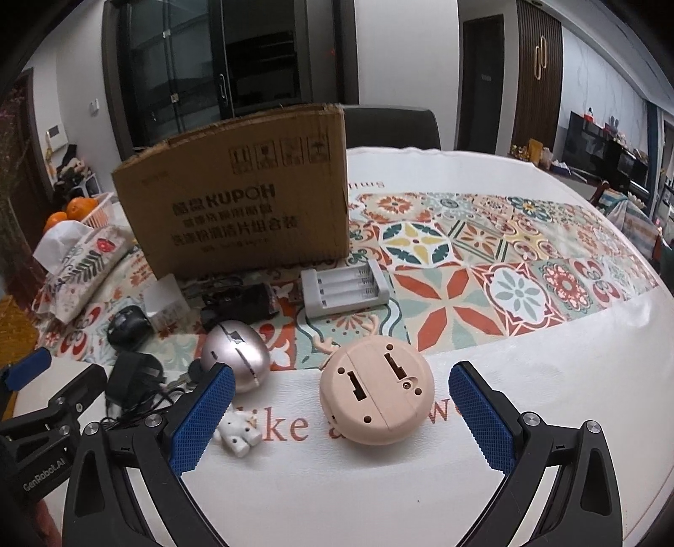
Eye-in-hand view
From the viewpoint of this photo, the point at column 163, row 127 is 1130 millimeters away.
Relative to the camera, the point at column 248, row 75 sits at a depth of 2241 millimeters.
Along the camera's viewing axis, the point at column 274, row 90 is 2458 millimeters out.
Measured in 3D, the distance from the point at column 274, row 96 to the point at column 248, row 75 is 483 millimeters.
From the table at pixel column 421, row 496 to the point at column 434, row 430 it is 48 millimeters.
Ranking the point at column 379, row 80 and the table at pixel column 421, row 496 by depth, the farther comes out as the point at column 379, row 80.
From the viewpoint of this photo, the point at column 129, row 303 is 246 millimeters away.
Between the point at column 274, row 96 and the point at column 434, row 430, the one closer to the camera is the point at column 434, row 430.
